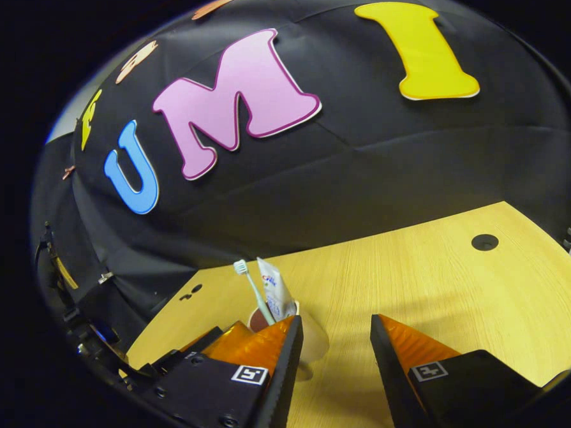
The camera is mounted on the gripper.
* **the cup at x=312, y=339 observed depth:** 0.219 m
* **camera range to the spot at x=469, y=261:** 0.231 m
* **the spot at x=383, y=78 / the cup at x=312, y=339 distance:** 0.494 m
